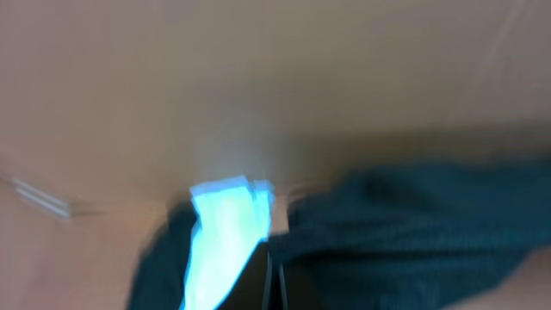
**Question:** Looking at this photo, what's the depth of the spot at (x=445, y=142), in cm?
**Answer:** roughly 50.2 centimeters

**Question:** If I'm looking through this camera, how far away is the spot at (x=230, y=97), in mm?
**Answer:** roughly 372 millimeters

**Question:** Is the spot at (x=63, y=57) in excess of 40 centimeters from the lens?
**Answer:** no

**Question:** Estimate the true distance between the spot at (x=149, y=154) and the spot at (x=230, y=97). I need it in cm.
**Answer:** roughly 19.2 centimeters

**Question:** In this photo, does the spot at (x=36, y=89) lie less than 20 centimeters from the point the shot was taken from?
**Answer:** no

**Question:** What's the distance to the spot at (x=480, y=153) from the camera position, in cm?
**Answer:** roughly 54.6 centimeters

